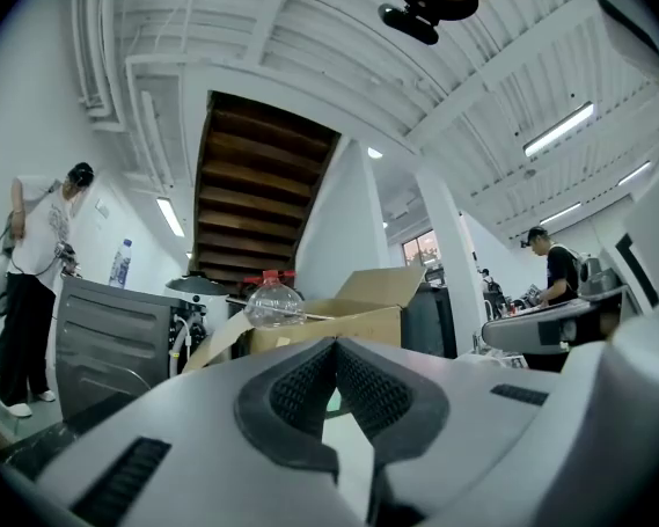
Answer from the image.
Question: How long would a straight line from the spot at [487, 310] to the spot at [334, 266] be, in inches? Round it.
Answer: 76 inches

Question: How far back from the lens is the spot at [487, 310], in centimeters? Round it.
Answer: 164 centimeters

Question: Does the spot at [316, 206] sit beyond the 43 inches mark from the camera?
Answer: yes

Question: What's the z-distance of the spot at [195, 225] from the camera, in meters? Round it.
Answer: 1.62 meters

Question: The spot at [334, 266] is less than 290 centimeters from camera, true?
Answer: yes

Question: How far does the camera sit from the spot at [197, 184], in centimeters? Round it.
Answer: 137 centimeters

